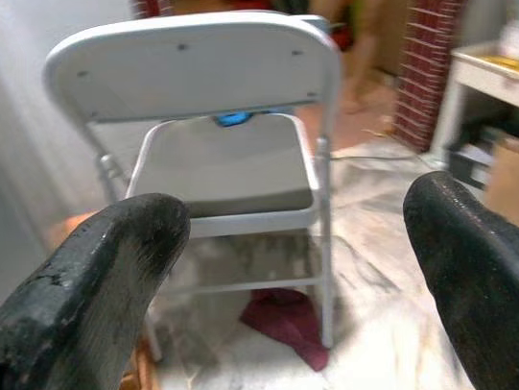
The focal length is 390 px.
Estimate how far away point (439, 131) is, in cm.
145.5
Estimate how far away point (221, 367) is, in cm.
89.0
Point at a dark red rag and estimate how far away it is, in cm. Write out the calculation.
Position in the image: (281, 313)
Endpoints: (251, 293), (320, 339)
Size in the image = sqrt((320 - 251)^2 + (339 - 293)^2) = 83 px
Real size: about 21.6 cm
Distance = focal length * real size / size in the image = 390 * 21.6 / 83 = 101.5 cm
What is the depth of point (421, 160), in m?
1.494
